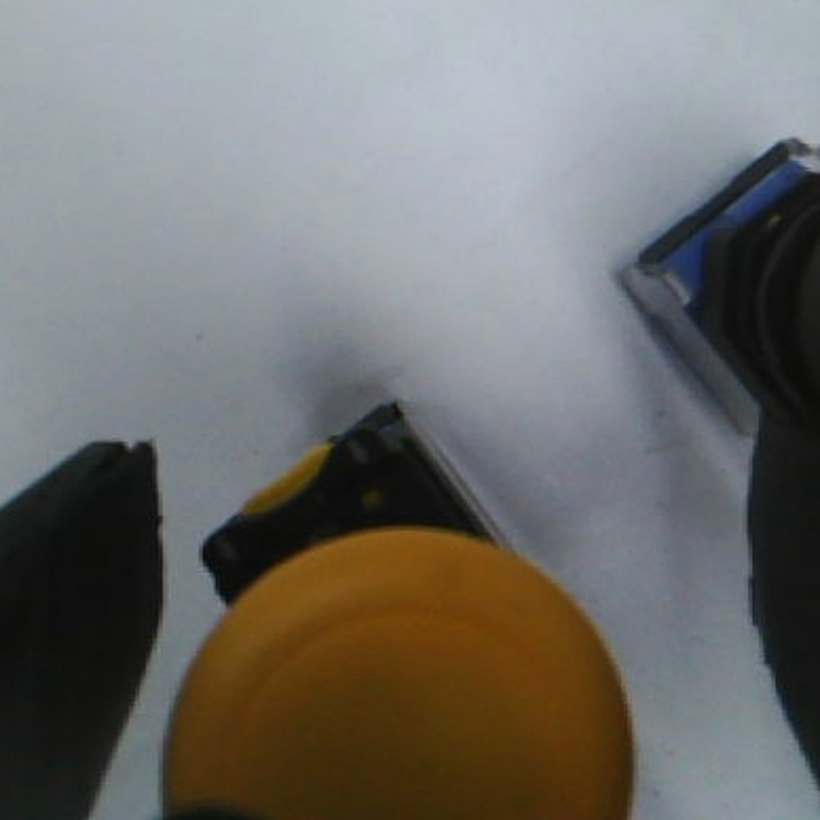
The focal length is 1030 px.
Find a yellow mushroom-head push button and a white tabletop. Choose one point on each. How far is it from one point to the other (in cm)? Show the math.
Yellow mushroom-head push button: pixel (400, 673), depth ≈ 8.1 cm
White tabletop: pixel (305, 79), depth ≈ 15.7 cm
Offset in the image plane ≈ 6.3 cm
Depth offset = 15.7 − 8.1 = 7.6 cm
Distance = √(offset in the image plane² + depth offset²) = √(6.3² + 7.6²) = 9.9 cm
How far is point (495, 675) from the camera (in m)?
0.081
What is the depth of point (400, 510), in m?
0.119
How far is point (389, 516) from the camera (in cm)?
11.8
